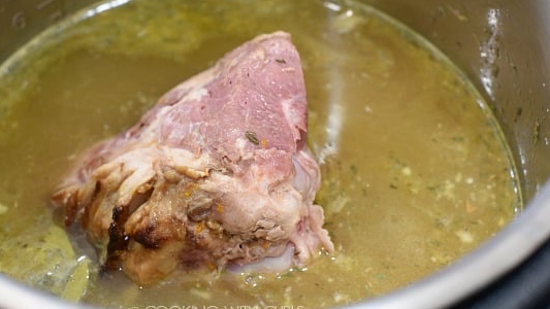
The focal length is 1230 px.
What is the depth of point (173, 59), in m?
0.529
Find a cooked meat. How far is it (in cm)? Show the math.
Location: (207, 172)
Endpoints: (94, 244), (304, 110)
Size in the image = √((304 - 94)² + (244 - 110)²) = 249 px
Real size ≈ 9.0 cm
Depth = focal length × real size / size in the image = 1230 × 9.0 / 249 = 44.5 cm
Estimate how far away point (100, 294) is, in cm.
44.6
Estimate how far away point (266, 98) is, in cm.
45.5
